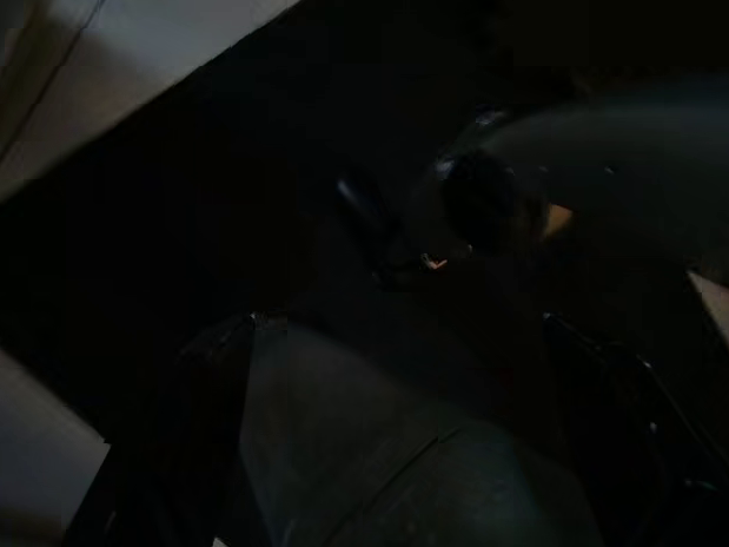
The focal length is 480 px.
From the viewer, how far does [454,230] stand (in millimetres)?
328

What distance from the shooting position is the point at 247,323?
11.2 cm

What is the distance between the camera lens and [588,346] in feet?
0.300

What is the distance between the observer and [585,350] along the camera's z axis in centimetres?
9.2

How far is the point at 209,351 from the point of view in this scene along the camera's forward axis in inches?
3.57

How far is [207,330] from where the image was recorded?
0.337ft
